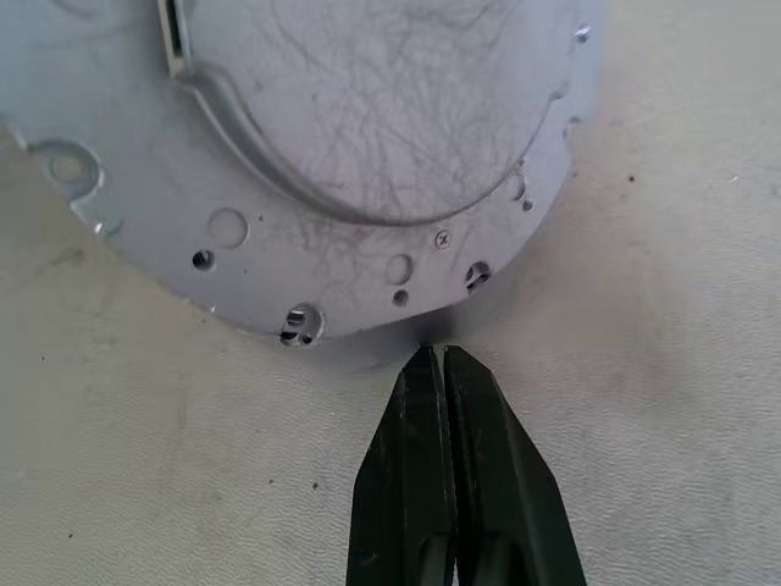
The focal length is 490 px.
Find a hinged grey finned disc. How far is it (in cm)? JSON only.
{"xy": [323, 167], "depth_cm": 6.4}
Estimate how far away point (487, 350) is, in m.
0.104
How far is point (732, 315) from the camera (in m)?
0.103
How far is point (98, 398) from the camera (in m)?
0.111
